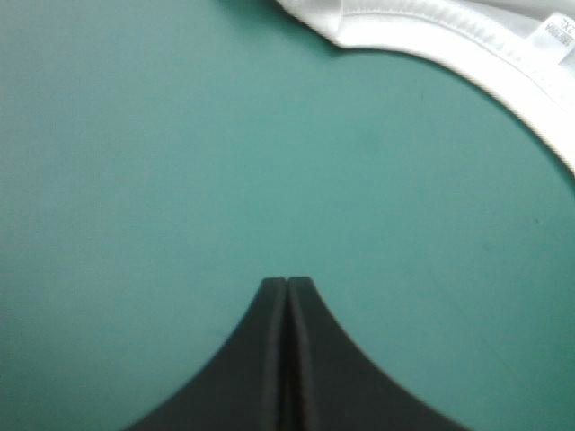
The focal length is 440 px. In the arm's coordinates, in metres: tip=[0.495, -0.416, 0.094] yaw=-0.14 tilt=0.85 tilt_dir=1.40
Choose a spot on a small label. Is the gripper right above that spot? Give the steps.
Small label: at (557, 37)
Spot straight below the gripper: (288, 318)
Error right in the picture ≈ 0.108 m
Error up in the picture ≈ 0.105 m
Picture right, in the arm's axes = (cos(yaw), sin(yaw)) = (cos(-0.14), sin(-0.14)) = (0.990, -0.140)
Picture up, in the arm's axes = (-sin(yaw), cos(yaw)) = (0.140, 0.990)
Move = error right * picture right + error up * picture up = 0.108 * (0.990, -0.140) + 0.105 * (0.140, 0.990) = (0.122, 0.089) m
Target = tip + move = (0.495, -0.416) + (0.122, 0.089) = (0.617, -0.327) m
Distance to move = sqrt(0.122^2 + 0.089^2) = 0.151 m
Lined up (within 0.02 m)? 0.151 >= 0.02, so no
